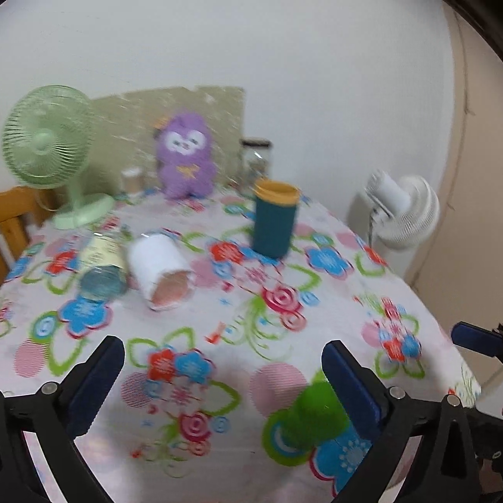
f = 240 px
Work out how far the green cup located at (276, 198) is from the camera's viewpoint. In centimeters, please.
30.1 cm
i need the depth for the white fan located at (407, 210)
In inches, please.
22.9 in
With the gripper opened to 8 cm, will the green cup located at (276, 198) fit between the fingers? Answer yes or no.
yes
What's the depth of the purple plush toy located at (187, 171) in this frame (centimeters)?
51.6 cm
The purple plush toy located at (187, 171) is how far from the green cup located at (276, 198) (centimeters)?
29.4 cm
